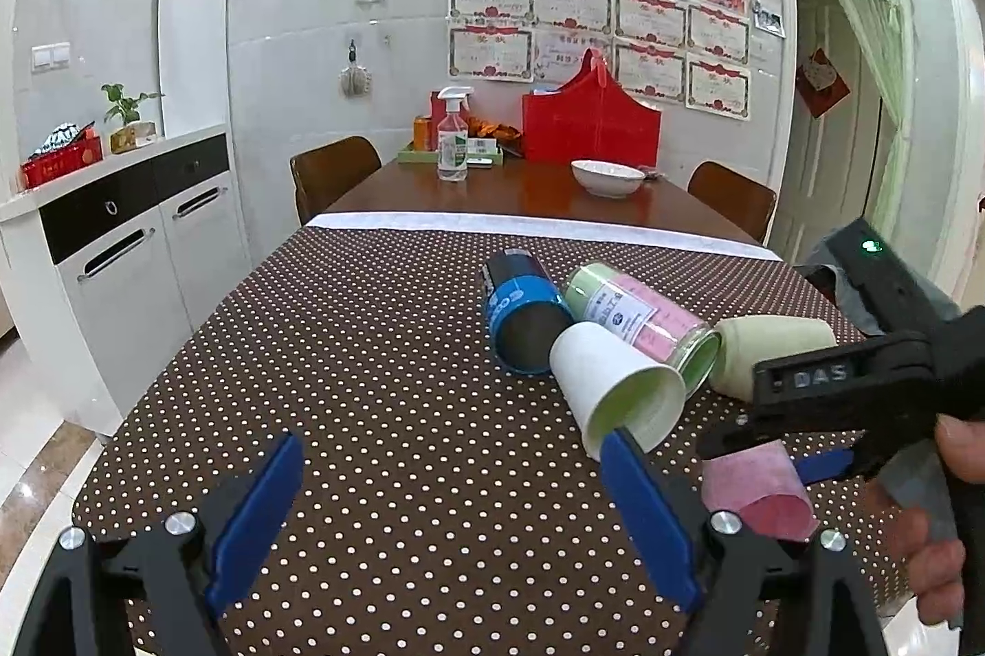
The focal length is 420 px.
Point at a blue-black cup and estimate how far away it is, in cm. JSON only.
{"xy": [522, 309], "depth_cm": 30.6}
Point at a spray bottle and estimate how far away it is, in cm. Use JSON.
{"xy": [454, 137], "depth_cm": 86.7}
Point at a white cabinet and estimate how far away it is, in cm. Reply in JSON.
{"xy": [130, 233], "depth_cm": 93.3}
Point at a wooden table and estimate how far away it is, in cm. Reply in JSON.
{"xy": [515, 192], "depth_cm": 82.4}
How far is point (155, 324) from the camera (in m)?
1.08
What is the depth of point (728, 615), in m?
0.04
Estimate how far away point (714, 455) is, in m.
0.17
